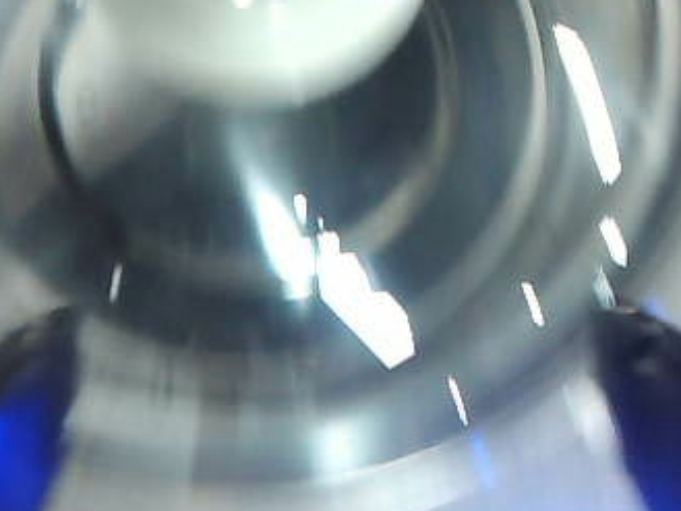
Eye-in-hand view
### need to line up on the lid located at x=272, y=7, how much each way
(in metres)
left by 0.013 m / up by 0.034 m

